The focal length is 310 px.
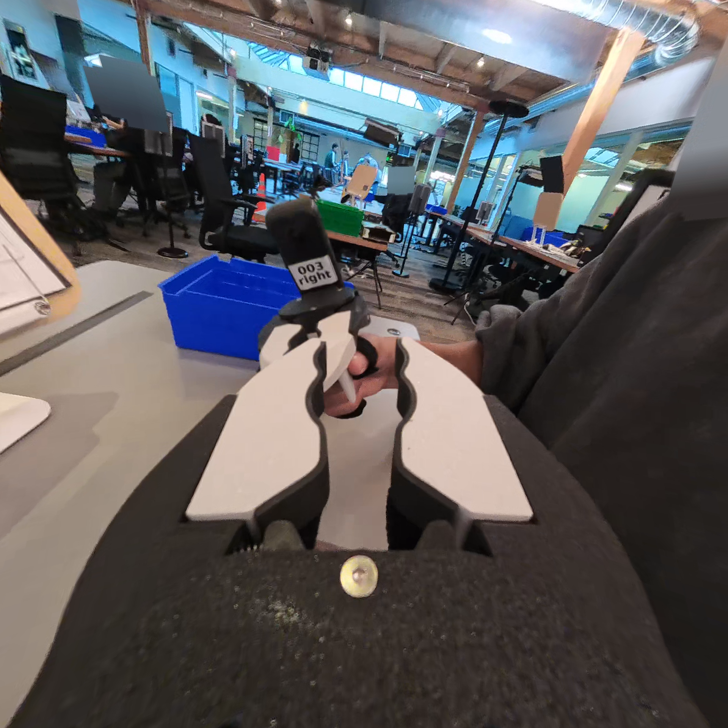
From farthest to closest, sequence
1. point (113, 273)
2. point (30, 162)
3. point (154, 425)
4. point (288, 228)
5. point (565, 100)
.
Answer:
1. point (565, 100)
2. point (30, 162)
3. point (113, 273)
4. point (154, 425)
5. point (288, 228)

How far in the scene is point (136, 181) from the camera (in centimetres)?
308.3

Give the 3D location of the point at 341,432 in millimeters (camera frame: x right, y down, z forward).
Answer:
(-31, 92, 411)

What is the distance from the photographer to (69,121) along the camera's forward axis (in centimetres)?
284.6

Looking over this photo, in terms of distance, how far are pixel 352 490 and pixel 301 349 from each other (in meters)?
0.268

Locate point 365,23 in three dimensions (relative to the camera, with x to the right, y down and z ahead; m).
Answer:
(0.027, -5.311, 4.767)

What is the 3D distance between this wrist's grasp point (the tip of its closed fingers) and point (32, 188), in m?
3.207

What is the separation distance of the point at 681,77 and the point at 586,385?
5.353 metres

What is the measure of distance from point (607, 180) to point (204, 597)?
575.1cm

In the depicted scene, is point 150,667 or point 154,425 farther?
point 154,425

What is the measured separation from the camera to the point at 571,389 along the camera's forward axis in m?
0.340

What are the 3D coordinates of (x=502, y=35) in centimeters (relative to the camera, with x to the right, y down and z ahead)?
(141.1, -335.1, 311.8)

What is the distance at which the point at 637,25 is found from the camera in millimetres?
2679

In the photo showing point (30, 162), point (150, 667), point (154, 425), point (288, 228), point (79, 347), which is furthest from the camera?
point (30, 162)

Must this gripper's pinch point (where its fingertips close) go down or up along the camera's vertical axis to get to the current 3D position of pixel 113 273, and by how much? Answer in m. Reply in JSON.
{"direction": "up", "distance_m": 0.186}

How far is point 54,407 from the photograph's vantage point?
0.343 metres

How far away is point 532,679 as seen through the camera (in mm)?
39

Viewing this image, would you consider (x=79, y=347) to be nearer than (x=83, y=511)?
No

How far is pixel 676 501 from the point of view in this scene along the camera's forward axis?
221 millimetres

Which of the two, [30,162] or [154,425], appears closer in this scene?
[154,425]

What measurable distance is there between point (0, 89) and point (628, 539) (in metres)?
3.180

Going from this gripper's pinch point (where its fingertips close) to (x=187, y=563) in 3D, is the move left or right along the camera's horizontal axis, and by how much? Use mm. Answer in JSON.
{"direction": "left", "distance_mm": 30}

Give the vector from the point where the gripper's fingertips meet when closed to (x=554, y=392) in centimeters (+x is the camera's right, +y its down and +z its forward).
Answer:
(22.5, 4.3, 21.7)

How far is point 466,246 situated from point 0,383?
5023 mm

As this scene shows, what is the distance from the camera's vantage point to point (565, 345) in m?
0.356

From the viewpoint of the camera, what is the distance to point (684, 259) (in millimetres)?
269

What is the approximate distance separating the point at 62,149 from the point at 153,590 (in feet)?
11.437
